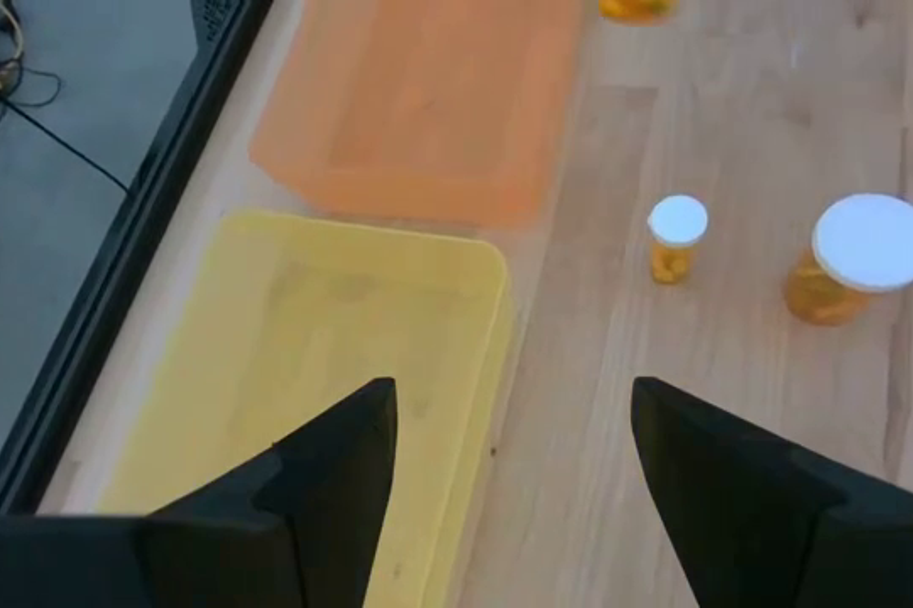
how much distance between gripper fingers and the yellow bin located at (360, 338) -> about 25.7 centimeters
